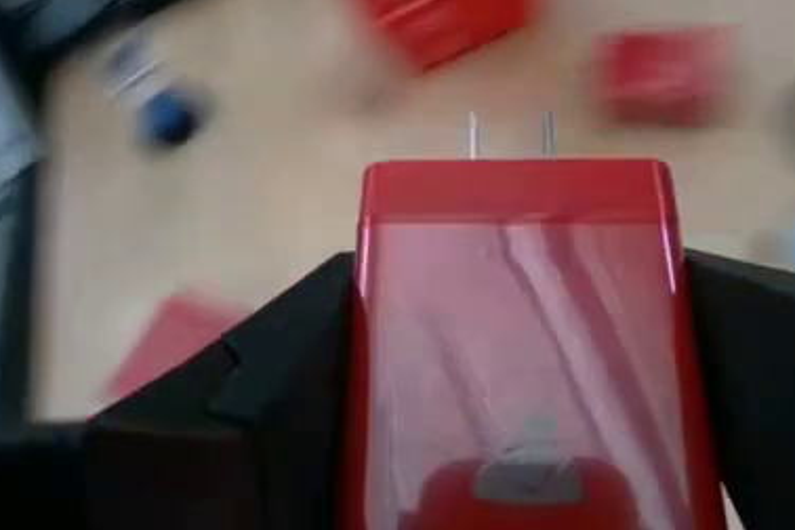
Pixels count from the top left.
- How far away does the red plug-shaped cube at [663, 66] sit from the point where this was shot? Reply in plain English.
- 0.329 metres or so.
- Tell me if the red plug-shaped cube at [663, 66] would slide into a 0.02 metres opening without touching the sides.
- no
